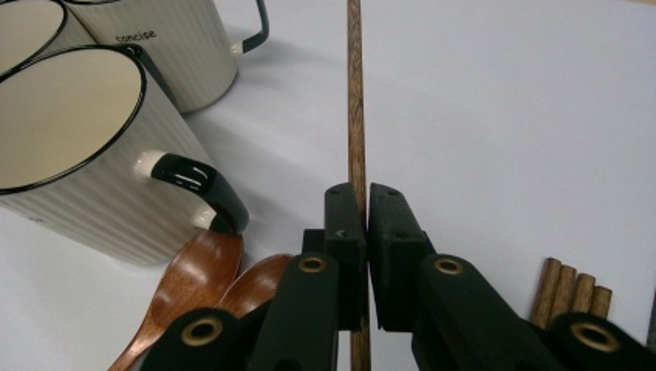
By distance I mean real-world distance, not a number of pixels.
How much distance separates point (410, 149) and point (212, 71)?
0.16 metres

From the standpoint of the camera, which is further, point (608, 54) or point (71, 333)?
point (608, 54)

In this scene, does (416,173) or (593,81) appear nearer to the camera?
(416,173)

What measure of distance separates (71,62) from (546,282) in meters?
0.27

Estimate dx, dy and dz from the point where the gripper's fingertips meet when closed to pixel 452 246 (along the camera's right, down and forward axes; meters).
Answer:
(0.062, 0.028, 0.080)

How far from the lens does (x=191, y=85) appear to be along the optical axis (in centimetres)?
25.0

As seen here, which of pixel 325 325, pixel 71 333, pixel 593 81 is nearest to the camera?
pixel 325 325

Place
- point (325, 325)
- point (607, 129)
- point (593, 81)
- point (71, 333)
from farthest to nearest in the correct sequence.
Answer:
point (593, 81), point (607, 129), point (71, 333), point (325, 325)

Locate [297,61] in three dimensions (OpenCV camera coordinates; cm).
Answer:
(-2.6, -10.8, 29.2)

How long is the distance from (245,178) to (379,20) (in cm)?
19.4

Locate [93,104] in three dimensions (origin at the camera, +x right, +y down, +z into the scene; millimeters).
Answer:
(-134, -46, 190)

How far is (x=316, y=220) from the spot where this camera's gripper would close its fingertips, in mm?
102

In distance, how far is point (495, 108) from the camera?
0.789ft

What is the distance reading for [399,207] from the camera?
0.283 ft

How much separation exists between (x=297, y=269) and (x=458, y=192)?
16.7 centimetres

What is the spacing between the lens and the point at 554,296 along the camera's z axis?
0.550ft

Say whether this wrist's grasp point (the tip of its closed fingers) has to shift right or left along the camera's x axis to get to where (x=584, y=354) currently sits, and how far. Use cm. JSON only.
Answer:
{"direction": "right", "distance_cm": 2.9}

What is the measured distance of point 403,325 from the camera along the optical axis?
0.08 m

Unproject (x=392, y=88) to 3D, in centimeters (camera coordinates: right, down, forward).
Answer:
(5.0, -7.6, 26.3)

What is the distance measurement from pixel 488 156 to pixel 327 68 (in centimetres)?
14.7

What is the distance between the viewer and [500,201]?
20.3cm

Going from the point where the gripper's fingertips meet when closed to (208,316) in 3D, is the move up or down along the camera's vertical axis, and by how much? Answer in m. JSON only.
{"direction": "down", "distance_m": 0.016}

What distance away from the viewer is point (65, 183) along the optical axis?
129 mm

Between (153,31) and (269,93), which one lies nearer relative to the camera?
(153,31)

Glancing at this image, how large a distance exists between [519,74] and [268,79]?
0.651ft

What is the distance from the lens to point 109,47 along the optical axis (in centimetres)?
16.6

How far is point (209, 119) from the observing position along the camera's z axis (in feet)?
0.88
